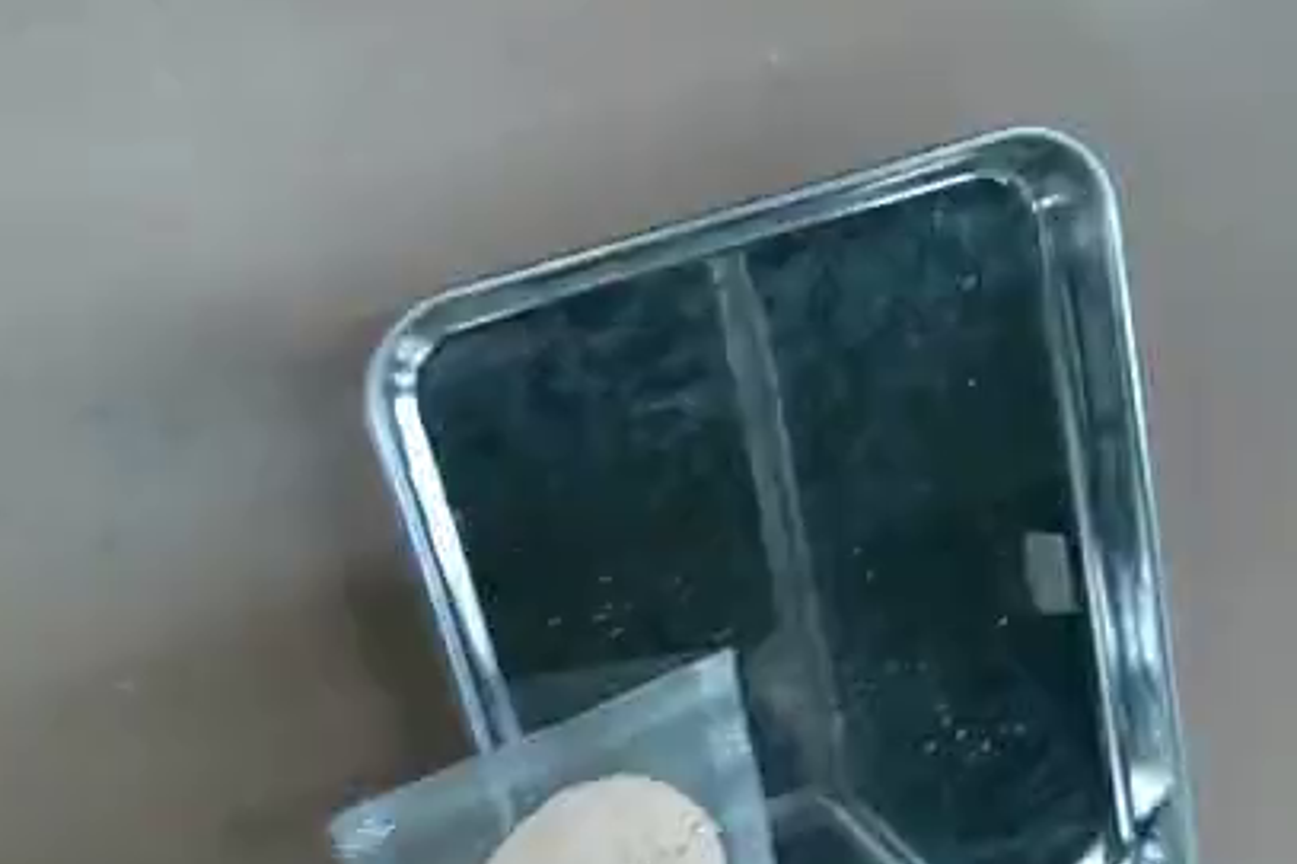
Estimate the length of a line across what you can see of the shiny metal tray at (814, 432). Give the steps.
Actual size ~ 20.4 cm
Edge pixels: (467, 719), (1153, 523)
Size in the image = sqrt((1153 - 467)**2 + (719 - 523)**2) = 713 px
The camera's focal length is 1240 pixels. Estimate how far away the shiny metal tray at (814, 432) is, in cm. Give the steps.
Distance from the camera = focal length * actual size / size in the image = 1240 * 20.4 / 713 = 35.5 cm
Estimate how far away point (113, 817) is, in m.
0.348
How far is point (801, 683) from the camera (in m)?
0.370
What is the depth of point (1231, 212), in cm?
35.1
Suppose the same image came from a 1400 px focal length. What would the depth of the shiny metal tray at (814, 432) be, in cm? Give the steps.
Distance from the camera = focal length * actual size / size in the image = 1400 * 20.4 / 713 = 40.1 cm
